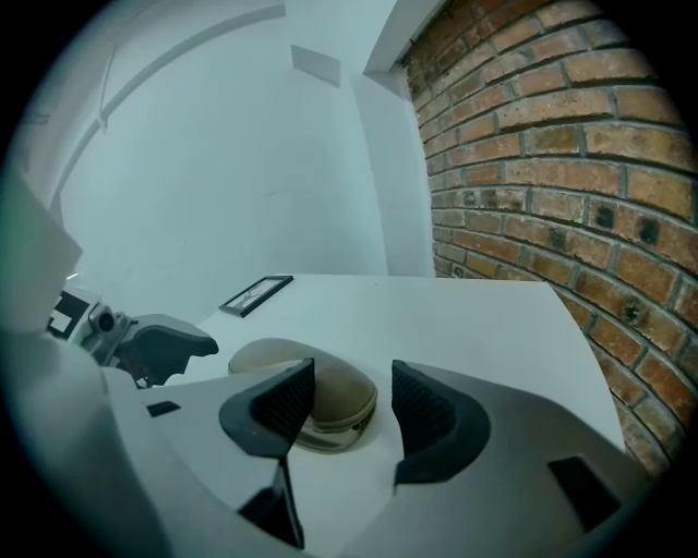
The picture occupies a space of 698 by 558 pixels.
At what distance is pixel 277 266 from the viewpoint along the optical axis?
2.249ft

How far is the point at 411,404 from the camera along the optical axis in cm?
7.9

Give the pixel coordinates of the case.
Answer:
(328, 396)

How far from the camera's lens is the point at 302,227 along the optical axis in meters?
0.644

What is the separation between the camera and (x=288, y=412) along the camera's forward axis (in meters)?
0.073

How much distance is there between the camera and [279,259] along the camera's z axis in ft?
2.221

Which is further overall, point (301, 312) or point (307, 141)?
point (307, 141)

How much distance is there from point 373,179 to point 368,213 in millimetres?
147

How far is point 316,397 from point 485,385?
109 mm

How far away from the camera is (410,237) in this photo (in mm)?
593

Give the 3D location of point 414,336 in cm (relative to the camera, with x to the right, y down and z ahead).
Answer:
(8.9, 8.1, 21.2)

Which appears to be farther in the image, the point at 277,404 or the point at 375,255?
the point at 375,255

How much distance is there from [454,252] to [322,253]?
509 millimetres

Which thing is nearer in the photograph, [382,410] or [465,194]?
[382,410]

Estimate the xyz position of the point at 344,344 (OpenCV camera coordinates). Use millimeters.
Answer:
(-9, 97, 228)

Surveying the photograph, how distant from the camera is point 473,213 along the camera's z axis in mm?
365

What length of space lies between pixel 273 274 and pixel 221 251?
259 millimetres

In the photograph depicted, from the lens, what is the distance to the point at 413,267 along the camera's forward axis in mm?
644
